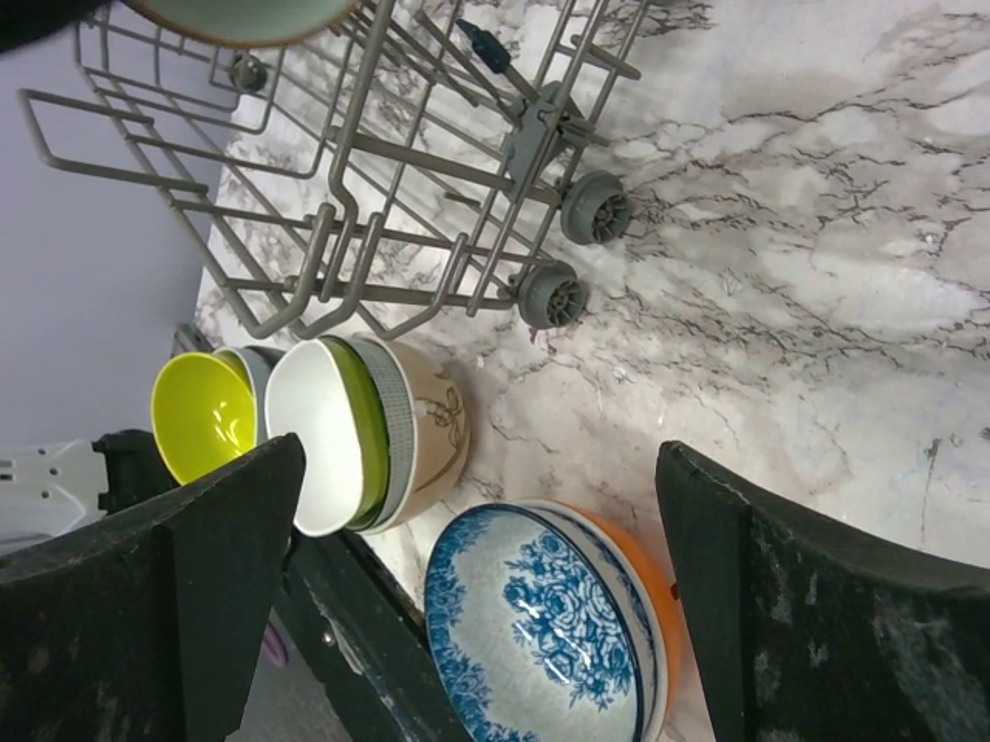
Operator: Which one's closer to my fingers, the orange bowl at x=634, y=552 or the lime-yellow bowl at x=204, y=418? Use a full sentence.
Robot: Of the orange bowl at x=634, y=552 and the lime-yellow bowl at x=204, y=418, the manipulator's fingertips sit nearer to the orange bowl.
Operator: Work out how far the gripper fingertips are from the blue-patterned bowl at x=531, y=637. No need to be exact. Use a full sentence.
Robot: From the end effector fingertips to the blue-patterned bowl at x=531, y=637 it is 185 millimetres.
